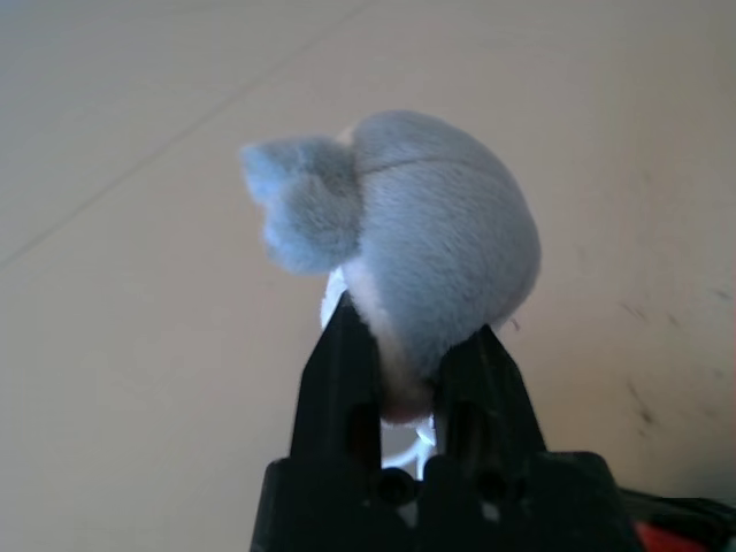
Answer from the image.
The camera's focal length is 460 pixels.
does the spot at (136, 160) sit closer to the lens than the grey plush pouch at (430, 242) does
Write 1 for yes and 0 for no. 0
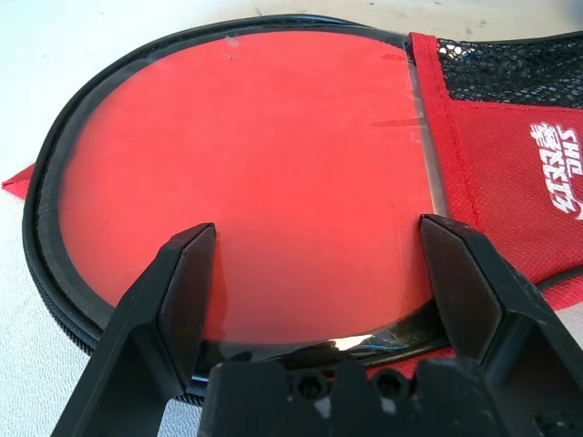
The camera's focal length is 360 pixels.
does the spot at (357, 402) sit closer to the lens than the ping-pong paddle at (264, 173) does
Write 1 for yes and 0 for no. 1
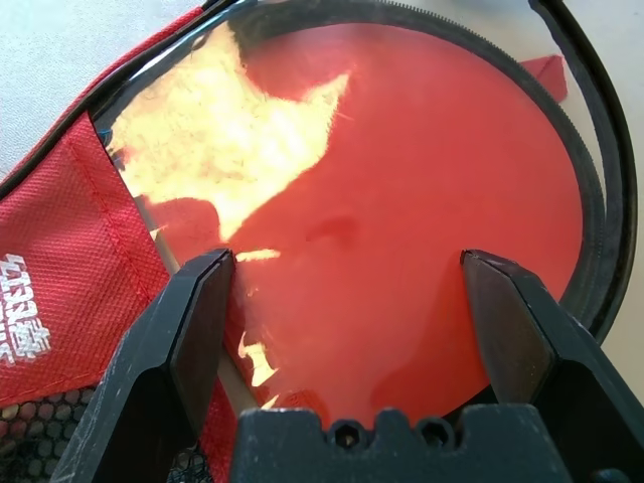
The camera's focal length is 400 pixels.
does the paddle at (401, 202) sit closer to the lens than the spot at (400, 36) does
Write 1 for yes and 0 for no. 1
